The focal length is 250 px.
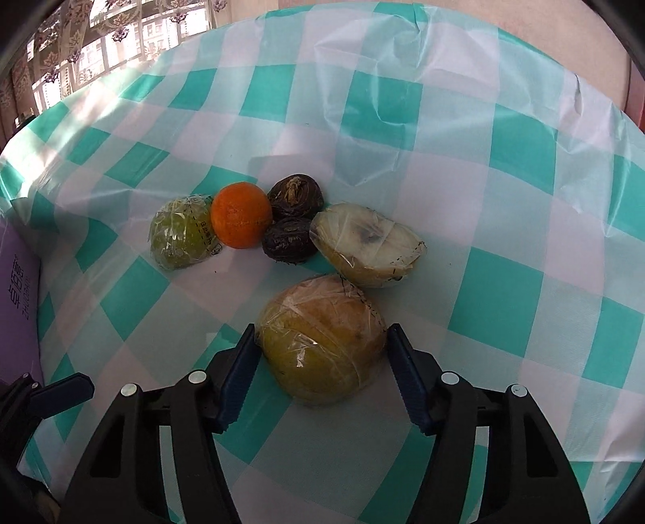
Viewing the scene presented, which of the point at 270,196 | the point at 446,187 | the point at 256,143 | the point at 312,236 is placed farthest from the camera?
the point at 256,143

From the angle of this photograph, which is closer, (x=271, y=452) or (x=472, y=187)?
(x=271, y=452)

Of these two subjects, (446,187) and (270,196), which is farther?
(270,196)

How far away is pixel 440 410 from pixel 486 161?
15.5cm

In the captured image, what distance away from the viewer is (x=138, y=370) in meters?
0.11

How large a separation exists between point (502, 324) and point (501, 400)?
0.07 meters

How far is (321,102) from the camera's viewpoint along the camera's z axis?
16.2cm

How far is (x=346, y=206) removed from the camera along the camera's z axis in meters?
0.14

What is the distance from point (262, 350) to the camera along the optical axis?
0.350 ft

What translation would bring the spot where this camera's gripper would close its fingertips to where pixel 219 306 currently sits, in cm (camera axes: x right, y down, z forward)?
(-6.5, -1.3, 1.0)

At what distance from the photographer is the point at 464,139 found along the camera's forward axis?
135mm

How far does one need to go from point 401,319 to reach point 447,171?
10.4 centimetres

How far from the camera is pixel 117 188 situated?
16.8 cm

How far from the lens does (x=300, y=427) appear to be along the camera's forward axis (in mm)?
98

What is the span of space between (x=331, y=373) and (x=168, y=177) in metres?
0.22

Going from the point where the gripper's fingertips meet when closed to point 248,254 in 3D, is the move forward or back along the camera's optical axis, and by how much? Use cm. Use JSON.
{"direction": "forward", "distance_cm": 3.5}

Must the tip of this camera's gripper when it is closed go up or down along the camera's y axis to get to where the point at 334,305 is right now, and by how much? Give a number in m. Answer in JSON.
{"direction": "up", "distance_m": 0.020}

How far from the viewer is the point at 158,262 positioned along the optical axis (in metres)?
0.15

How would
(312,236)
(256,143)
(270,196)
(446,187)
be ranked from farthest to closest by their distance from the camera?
1. (256,143)
2. (270,196)
3. (446,187)
4. (312,236)

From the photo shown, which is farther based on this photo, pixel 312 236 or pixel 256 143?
pixel 256 143

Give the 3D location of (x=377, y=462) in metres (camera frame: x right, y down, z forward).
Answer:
(0.024, 0.089, 0.085)

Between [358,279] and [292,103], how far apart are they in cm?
15.8

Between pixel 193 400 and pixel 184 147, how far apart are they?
23.7cm

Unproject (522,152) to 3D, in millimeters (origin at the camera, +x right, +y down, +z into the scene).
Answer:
(138, -79, 117)

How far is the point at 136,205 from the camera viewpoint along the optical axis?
0.18 m

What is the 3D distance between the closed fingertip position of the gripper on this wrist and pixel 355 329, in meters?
0.03

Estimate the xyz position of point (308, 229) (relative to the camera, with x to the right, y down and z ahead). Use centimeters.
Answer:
(-0.9, -2.2, 14.3)
